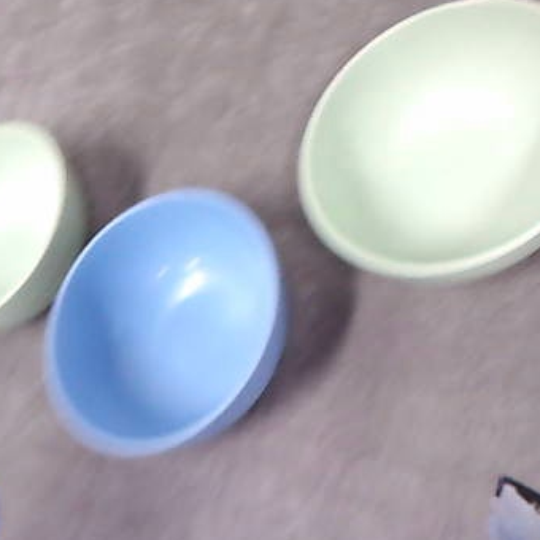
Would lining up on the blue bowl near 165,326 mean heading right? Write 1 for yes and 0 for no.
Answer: 0
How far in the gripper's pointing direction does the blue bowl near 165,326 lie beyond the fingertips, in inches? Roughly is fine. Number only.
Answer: 11
